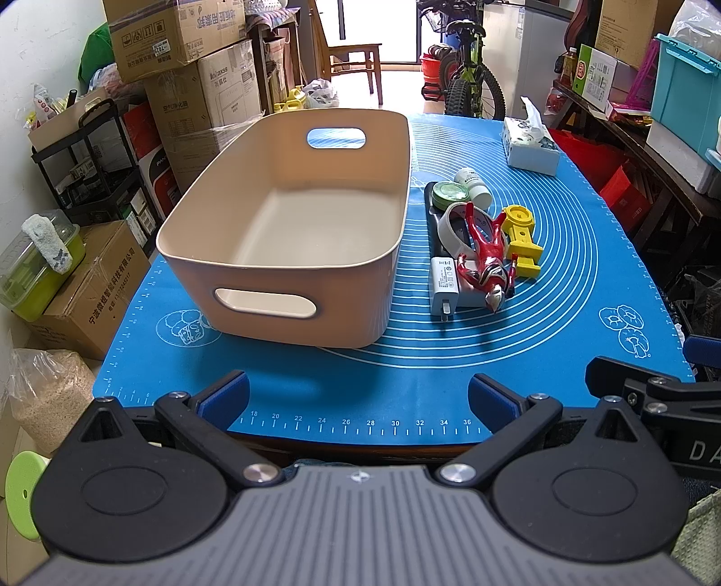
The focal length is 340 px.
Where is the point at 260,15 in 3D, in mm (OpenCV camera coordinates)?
(-402, -1102, 936)

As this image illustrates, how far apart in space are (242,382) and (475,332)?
23.8 centimetres

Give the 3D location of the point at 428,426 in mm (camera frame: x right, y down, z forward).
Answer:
(53, 106, 254)

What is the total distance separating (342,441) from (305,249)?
22.6 cm

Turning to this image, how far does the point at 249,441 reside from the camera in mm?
256

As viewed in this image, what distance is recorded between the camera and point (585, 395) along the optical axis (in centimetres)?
25.6

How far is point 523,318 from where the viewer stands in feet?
1.039

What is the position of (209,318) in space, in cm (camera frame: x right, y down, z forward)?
(-14.2, 2.1, 29.0)

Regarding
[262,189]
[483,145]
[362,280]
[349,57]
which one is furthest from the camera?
[349,57]

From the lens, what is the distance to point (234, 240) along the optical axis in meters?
0.375

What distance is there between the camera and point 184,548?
3.6 cm

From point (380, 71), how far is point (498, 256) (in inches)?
80.18

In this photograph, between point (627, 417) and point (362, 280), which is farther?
point (362, 280)

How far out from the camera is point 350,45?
1658mm

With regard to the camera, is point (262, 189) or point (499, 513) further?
point (262, 189)

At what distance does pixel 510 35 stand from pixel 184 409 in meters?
1.879

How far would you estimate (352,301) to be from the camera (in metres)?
0.238

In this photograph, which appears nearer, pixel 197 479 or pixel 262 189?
pixel 197 479

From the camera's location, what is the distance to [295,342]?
297 mm

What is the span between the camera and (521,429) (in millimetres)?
73

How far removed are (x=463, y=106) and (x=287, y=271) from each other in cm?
78.1

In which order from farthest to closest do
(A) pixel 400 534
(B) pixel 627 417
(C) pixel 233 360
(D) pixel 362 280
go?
(C) pixel 233 360, (D) pixel 362 280, (B) pixel 627 417, (A) pixel 400 534

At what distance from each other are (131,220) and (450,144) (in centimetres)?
106.7
